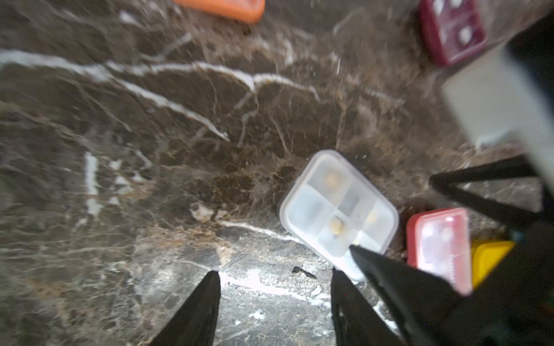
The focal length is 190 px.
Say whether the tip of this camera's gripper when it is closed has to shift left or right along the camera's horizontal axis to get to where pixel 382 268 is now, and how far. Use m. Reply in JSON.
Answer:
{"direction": "right", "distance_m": 0.062}

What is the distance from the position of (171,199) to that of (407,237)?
212 millimetres

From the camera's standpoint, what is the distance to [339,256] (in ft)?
0.538

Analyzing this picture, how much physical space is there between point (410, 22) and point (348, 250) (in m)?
0.218

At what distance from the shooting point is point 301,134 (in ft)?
0.543

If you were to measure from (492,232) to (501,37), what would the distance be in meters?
0.216

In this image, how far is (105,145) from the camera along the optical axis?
0.425 feet

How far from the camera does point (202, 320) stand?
0.073 meters

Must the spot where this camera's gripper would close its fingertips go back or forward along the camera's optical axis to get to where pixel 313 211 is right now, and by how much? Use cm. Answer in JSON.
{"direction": "forward", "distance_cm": 6.0}

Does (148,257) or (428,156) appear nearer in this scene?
(148,257)

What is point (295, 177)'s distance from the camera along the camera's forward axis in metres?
0.165

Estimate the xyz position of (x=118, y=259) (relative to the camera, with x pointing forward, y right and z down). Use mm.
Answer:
(133, -107, 56)

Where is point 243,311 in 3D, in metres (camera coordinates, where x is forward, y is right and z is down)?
(0.156, -0.024, 0.104)

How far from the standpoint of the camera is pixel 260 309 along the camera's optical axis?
159 millimetres

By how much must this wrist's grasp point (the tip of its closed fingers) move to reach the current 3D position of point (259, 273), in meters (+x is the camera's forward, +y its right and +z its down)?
(0.063, -0.012, 0.026)

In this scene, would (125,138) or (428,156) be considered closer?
(125,138)

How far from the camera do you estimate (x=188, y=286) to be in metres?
0.145

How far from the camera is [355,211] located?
0.548ft

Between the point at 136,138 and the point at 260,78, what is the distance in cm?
9.9

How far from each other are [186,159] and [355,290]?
0.421 feet

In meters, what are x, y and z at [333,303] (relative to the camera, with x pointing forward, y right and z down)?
(0.092, 0.028, 0.058)

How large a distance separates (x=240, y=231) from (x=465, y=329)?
128 millimetres

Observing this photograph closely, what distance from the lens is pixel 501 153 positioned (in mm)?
233

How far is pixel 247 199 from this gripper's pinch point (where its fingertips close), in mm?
70

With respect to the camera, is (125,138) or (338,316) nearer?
(338,316)

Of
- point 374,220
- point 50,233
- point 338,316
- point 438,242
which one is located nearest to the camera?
point 338,316

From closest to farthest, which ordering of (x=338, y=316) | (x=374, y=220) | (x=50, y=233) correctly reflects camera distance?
1. (x=338, y=316)
2. (x=50, y=233)
3. (x=374, y=220)
